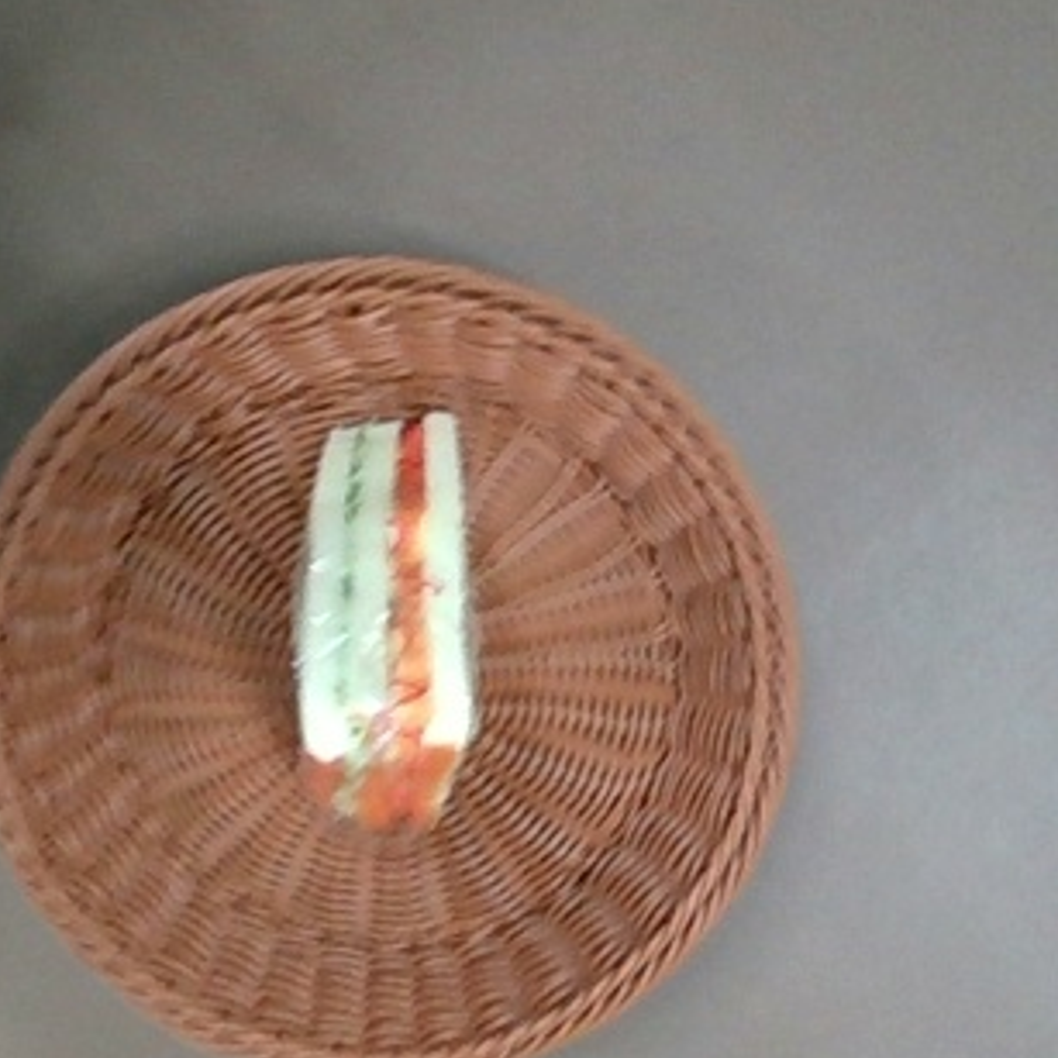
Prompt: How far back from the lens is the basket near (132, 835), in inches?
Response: 20.2

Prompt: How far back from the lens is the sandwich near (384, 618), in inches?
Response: 16.3

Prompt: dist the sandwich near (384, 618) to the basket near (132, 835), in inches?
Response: 6.6

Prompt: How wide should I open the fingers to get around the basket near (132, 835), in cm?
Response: 28.9

